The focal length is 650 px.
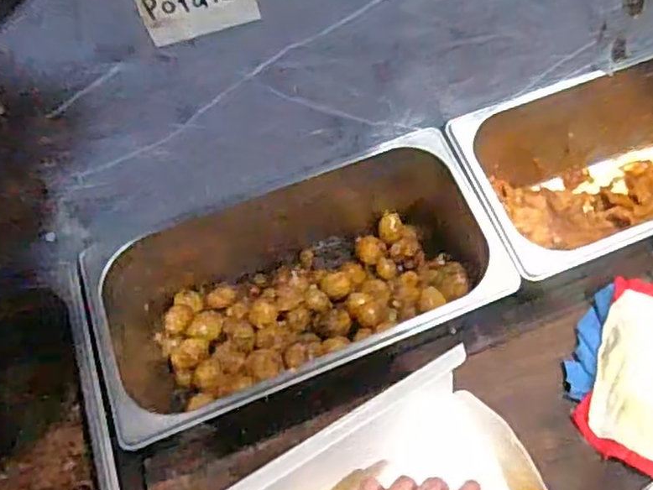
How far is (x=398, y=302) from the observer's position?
599 millimetres

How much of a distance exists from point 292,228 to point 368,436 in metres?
0.218

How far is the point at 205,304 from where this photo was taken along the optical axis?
2.088ft

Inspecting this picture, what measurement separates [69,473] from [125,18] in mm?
346

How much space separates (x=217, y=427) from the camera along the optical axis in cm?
58.2

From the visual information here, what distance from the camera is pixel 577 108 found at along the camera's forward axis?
636 mm

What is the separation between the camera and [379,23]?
0.475 metres

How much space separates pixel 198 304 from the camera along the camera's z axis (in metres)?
0.637

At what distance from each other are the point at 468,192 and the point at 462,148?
4.7cm

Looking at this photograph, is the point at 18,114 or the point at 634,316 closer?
the point at 18,114

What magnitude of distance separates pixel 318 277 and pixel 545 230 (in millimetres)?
232

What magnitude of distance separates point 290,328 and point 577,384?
0.264 m

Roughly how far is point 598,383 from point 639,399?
0.037m

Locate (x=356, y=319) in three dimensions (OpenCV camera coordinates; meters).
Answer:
(0.030, 0.067, 0.602)

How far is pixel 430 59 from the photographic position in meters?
0.518

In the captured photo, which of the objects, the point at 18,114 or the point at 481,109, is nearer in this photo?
the point at 18,114

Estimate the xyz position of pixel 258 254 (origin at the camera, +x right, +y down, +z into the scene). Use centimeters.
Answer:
(-6.1, 0.9, 64.8)

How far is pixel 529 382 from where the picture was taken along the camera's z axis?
23.37 inches

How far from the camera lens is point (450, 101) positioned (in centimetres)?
57.1

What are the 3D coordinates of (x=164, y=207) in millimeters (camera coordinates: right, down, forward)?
(-132, -32, 580)
